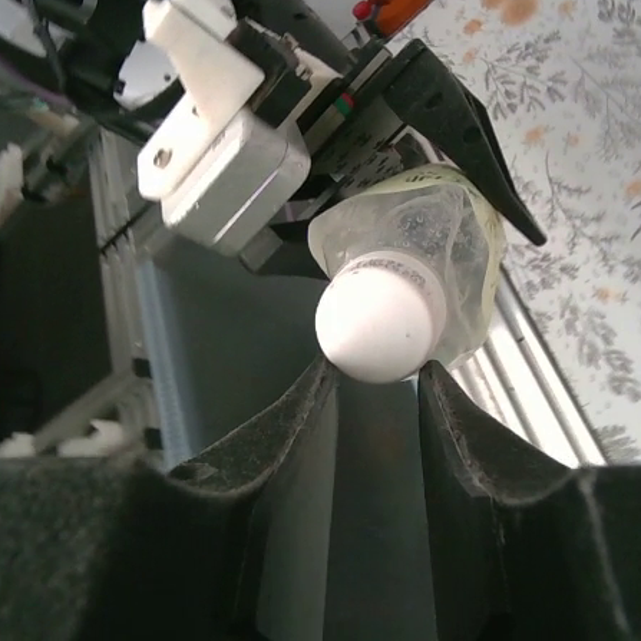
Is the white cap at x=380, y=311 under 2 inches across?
yes
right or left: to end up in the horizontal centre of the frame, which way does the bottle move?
left
